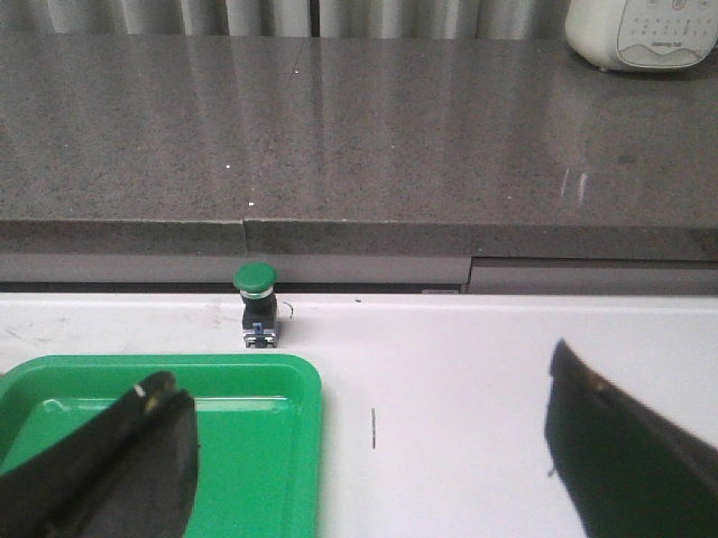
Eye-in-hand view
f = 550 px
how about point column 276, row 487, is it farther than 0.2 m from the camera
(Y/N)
Y
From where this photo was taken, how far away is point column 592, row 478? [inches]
Depth: 3.8 in.
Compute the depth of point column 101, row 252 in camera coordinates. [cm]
Depth: 54.6 cm.
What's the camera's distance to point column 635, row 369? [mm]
I'd say 503 mm.
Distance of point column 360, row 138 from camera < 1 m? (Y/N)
Y
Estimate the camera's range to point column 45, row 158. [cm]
62.2 cm or so.
